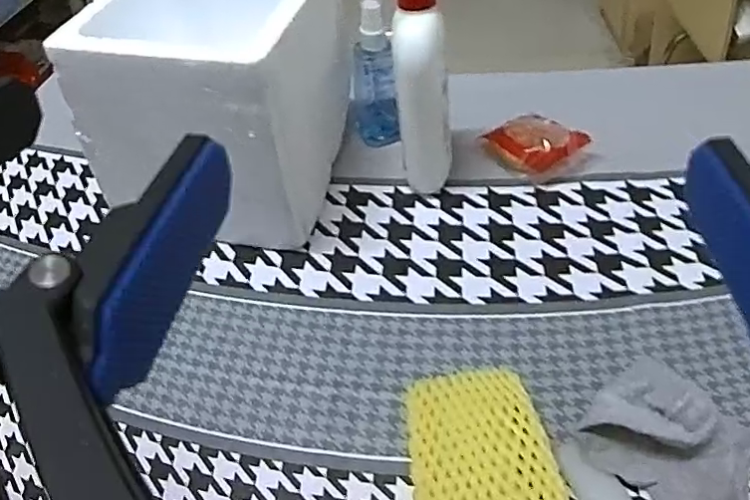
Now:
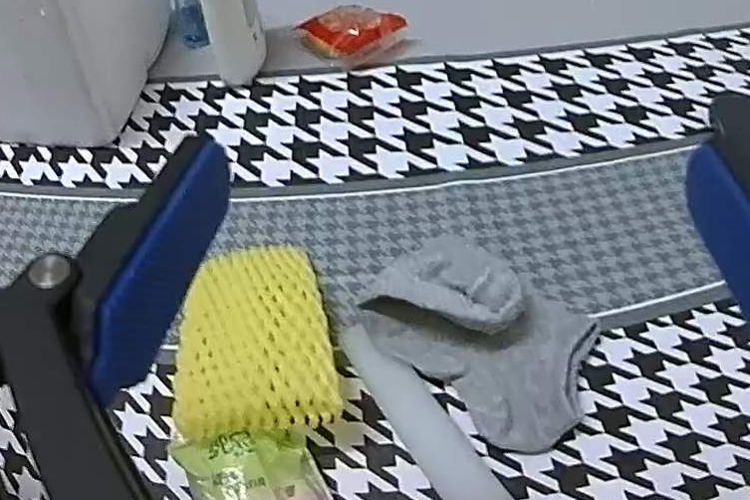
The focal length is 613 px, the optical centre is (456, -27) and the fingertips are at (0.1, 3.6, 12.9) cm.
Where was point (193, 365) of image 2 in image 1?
[432, 483]
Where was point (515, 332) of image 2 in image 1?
[703, 446]
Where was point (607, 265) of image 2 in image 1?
out of view
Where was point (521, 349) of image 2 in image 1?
[705, 460]
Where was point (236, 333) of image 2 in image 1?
[471, 455]
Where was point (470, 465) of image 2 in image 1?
out of view
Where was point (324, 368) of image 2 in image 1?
[556, 486]
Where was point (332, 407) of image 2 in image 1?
out of view
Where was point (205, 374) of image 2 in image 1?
[447, 493]
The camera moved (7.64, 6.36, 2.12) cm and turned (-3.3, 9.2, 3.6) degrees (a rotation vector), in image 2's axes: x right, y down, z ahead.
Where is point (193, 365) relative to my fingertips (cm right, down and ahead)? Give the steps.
Match in image 1: (432, 483)
Lens distortion: too large to triangulate
Depth ≈ 19.4 cm
Right of the camera ≈ -10.7 cm
Down from the camera ≈ 15.9 cm
From the fingertips = (right, down, depth) − fingertips = (-10.7, 15.9, 19.4) − (0.1, 3.6, 12.9) = (-10.8, 12.3, 6.5) cm
Between the fingers? no
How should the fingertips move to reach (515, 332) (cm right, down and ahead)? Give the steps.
Match in image 1: (703, 446)
Lens distortion: too large to triangulate
Depth ≈ 24.3 cm
Right of the camera ≈ 2.7 cm
Down from the camera ≈ 16.3 cm
From the fingertips = (right, down, depth) − fingertips = (2.7, 16.3, 24.3) − (0.1, 3.6, 12.9) = (2.6, 12.7, 11.4) cm
Between the fingers? no
